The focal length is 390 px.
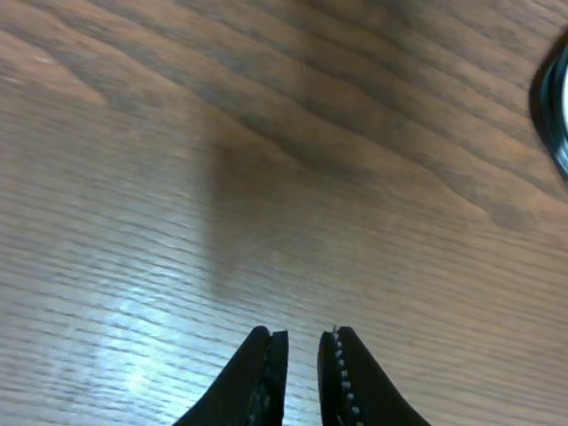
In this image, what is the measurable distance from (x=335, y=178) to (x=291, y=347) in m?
0.07

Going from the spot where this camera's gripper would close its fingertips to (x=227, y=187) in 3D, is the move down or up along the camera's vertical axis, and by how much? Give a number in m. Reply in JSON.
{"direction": "up", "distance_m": 0.044}

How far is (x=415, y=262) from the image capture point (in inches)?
6.26

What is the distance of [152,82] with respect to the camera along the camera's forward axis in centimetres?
14.4

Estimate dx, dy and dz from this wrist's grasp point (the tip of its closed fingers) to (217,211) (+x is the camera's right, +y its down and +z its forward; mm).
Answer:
(-30, -35, 55)

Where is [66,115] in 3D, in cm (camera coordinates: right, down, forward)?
(-7.9, -3.5, 14.3)

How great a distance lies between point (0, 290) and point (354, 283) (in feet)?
0.44

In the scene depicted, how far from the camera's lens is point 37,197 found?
0.471 ft

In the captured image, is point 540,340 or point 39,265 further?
point 540,340

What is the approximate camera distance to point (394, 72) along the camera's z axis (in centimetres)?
15.3

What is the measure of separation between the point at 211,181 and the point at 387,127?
7.4cm

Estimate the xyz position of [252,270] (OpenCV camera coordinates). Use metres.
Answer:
(-0.012, 0.023, 0.153)

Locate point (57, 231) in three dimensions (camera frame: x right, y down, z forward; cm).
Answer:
(-8.3, 0.7, 14.5)

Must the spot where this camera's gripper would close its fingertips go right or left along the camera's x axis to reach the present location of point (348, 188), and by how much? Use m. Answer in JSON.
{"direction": "right", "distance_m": 0.022}

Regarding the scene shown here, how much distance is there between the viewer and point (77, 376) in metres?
0.15

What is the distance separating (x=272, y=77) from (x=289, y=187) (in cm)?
4.3

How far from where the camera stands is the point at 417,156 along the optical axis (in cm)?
15.6

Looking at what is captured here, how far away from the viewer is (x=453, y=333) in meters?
0.16

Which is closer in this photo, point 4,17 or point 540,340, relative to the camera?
point 4,17

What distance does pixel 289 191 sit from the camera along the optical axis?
5.99 inches

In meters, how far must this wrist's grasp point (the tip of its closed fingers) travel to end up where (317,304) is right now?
0.06

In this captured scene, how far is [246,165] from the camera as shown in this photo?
0.491ft

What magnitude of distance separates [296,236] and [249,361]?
0.08 m

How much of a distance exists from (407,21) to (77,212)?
147 mm

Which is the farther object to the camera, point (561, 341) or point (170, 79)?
point (561, 341)
